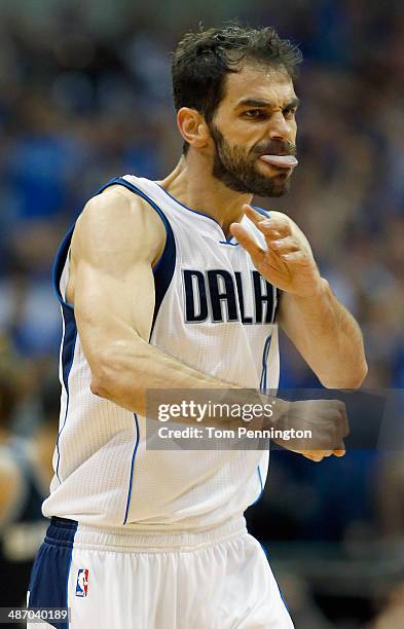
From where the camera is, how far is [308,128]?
15625mm

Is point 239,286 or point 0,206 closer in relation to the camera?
point 239,286

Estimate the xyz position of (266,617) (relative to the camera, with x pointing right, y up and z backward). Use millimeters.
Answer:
(216, -1009, -6562)

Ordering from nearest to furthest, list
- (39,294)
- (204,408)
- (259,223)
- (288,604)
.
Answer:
(204,408) < (259,223) < (288,604) < (39,294)

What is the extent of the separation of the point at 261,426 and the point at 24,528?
4.91m

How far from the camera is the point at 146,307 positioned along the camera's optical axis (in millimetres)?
6094

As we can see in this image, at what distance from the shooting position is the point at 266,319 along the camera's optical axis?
282 inches

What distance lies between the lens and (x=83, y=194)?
1487cm

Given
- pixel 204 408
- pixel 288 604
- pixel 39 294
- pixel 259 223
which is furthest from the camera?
pixel 39 294

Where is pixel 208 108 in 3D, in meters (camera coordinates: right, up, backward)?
(0.02, 0.75, -7.15)

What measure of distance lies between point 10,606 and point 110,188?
3143mm

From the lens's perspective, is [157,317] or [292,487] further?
[292,487]

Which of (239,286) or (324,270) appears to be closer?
(239,286)

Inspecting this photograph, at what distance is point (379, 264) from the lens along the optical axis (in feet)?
48.5

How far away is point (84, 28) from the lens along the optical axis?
15687 mm

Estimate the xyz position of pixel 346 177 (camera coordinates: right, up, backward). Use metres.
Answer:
(1.13, 1.07, -15.41)

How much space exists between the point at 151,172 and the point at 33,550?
5539 mm

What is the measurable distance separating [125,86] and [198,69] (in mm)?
8397

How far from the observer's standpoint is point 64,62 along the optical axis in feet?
50.9

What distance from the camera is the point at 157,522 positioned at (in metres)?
6.56

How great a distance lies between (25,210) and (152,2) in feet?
7.23

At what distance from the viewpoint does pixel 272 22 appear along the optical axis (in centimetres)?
1581

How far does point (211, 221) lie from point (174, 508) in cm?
109
